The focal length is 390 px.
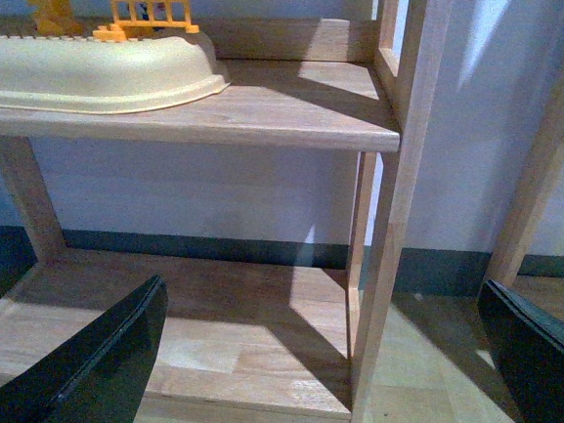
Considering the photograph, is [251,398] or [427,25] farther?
[251,398]

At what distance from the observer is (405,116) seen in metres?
0.310

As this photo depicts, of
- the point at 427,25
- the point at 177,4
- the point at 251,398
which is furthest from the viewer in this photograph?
the point at 251,398

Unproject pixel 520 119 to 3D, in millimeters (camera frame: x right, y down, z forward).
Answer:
(371, -143, 598)

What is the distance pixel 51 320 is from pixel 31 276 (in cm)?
13.9

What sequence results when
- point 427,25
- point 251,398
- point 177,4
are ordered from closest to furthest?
1. point 427,25
2. point 177,4
3. point 251,398

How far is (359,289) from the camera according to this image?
71.9 centimetres

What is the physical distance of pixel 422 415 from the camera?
23.26 inches

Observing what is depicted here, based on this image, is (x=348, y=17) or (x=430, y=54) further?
(x=348, y=17)

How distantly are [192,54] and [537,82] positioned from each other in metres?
0.507

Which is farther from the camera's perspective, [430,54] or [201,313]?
[201,313]

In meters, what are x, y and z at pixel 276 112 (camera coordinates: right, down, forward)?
(-0.005, -0.090, 0.356)

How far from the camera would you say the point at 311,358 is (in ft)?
1.923

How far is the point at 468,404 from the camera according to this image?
0.605m

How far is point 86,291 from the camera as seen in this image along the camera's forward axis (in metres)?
0.710

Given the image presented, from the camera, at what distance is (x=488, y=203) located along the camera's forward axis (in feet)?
2.237

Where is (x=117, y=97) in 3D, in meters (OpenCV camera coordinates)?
(-0.143, -0.100, 0.341)

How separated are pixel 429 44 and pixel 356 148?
0.095 metres

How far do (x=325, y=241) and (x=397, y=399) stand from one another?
299 millimetres

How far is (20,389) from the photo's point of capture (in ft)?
0.206

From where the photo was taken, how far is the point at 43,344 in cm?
60.7

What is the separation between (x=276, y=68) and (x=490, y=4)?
0.311m
